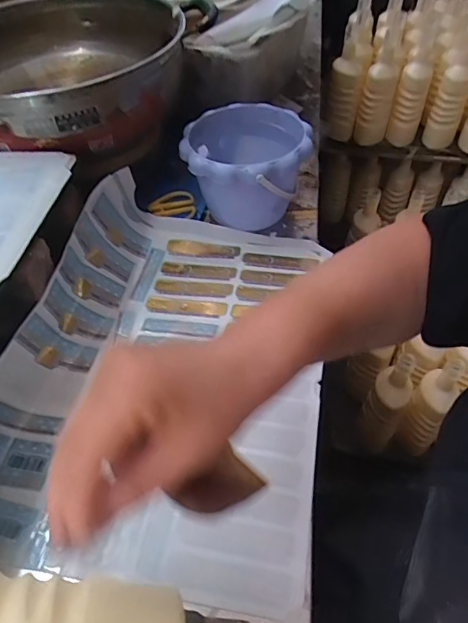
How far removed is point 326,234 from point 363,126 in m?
0.313

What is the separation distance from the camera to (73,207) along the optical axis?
0.510 meters

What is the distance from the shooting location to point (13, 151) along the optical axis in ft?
1.694

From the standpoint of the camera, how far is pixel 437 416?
84.5 centimetres

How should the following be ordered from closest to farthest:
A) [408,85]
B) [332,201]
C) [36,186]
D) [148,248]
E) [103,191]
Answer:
[36,186] < [103,191] < [148,248] < [408,85] < [332,201]

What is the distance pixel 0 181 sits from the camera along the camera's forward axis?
488mm

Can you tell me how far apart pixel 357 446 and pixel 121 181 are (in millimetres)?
711

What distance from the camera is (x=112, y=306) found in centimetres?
53.9

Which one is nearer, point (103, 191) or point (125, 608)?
point (125, 608)

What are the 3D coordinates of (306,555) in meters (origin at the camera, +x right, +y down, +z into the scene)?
(0.056, 0.191, 0.366)

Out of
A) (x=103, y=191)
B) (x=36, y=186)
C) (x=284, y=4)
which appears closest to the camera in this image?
(x=36, y=186)

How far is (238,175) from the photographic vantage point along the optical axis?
0.513 metres

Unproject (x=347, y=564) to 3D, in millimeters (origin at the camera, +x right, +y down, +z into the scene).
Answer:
(90, 202, 373)

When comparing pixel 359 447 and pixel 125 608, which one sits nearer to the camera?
pixel 125 608

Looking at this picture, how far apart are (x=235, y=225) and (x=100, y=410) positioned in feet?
1.414

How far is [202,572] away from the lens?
0.357 meters

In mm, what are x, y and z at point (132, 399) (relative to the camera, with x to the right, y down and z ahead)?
(-45, 39, 210)

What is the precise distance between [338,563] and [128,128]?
0.493m

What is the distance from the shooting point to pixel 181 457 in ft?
0.755

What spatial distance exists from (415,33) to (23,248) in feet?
4.126

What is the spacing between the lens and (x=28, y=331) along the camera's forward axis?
45.8 centimetres

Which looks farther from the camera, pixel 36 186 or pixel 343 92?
pixel 343 92

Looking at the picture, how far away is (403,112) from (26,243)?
3.571ft
